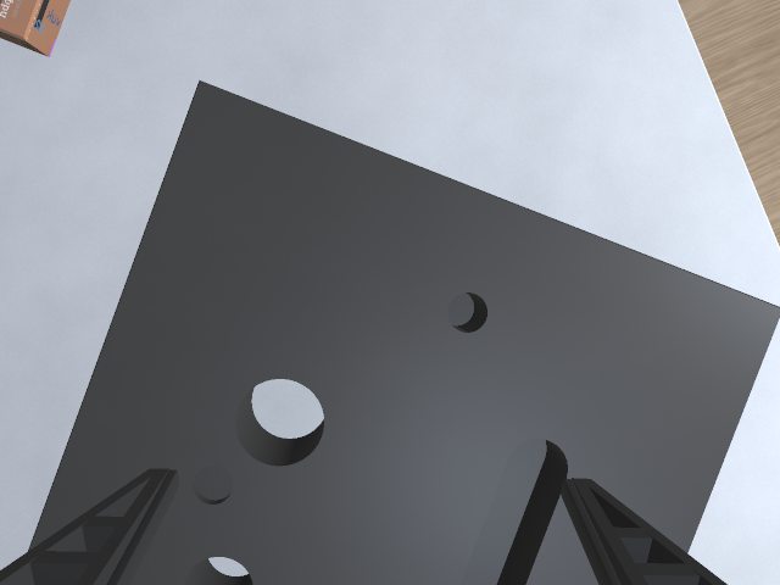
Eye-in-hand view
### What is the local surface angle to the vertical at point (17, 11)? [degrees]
90

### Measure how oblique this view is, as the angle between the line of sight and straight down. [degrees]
4

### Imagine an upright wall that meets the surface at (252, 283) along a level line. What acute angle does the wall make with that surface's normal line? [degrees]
0

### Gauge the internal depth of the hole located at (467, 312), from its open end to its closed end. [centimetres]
2.2

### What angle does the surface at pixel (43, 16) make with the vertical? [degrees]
0

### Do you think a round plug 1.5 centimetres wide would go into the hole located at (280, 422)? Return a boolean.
true

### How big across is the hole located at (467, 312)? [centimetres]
1.3

